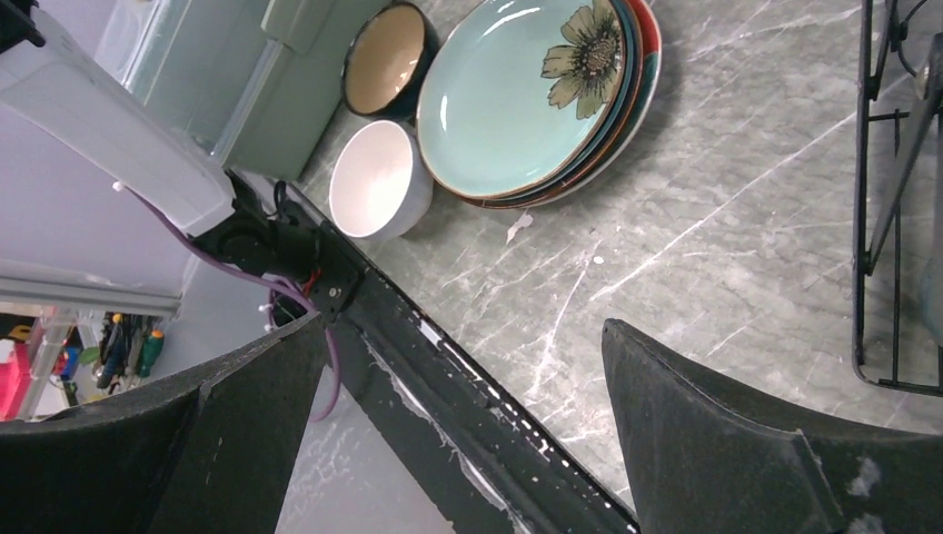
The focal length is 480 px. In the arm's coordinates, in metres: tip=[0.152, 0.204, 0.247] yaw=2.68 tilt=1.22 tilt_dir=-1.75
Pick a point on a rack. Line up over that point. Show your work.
Rack: pixel (912, 128)
Where the gripper would land: (677, 361)
Error right in the image ≈ 0.146 m
Error up in the image ≈ 0.127 m
Image right, in the arm's axes = (cos(yaw), sin(yaw)) = (cos(2.68), sin(2.68)) = (-0.895, 0.445)
Image up, in the arm's axes = (-sin(yaw), cos(yaw)) = (-0.445, -0.895)
Move = error right × image right + error up × image up = 0.146 × (-0.895, 0.445) + 0.127 × (-0.445, -0.895) = (-0.187, -0.049) m
New position = tip + move = (0.152, 0.204) + (-0.187, -0.049) = (-0.035, 0.155) m
Length of the move = √((-0.187)² + (-0.049)²) = 0.193 m
Already lined up (within 0.02 m)? 0.193 ≥ 0.02, so no
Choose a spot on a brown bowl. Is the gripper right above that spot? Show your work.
Brown bowl: pixel (394, 47)
Where the gripper would land: (677, 361)
Error right in the image ≈ -0.237 m
Error up in the image ≈ 0.328 m
Image right, in the arm's axes = (cos(yaw), sin(yaw)) = (cos(2.68), sin(2.68)) = (-0.895, 0.445)
Image up, in the arm's axes = (-sin(yaw), cos(yaw)) = (-0.445, -0.895)
Move = error right × image right + error up × image up = -0.237 × (-0.895, 0.445) + 0.328 × (-0.445, -0.895) = (0.066, -0.399) m
New position = tip + move = (0.152, 0.204) + (0.066, -0.399) = (0.218, -0.195) m
Length of the move = √(0.066² + (-0.399)²) = 0.404 m
Lined up (within 0.02 m)? 0.404 ≥ 0.02, so no
